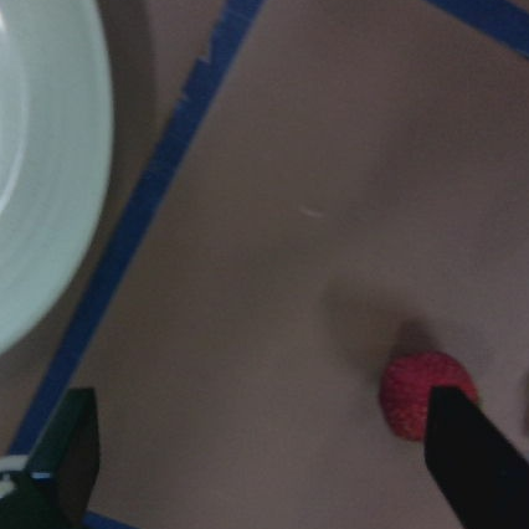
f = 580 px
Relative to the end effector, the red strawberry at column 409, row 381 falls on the right.
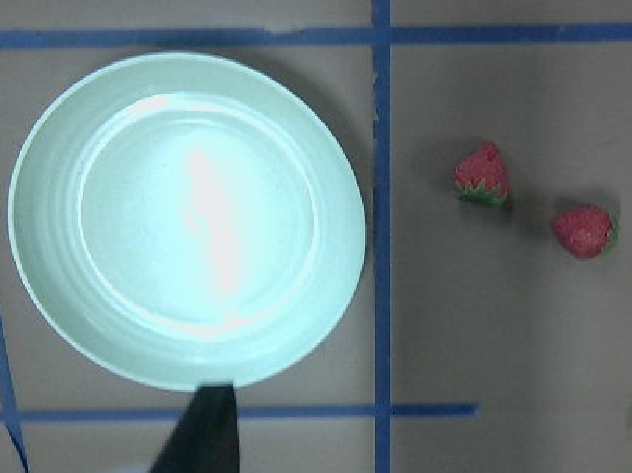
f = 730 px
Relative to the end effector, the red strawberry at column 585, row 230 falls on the right.
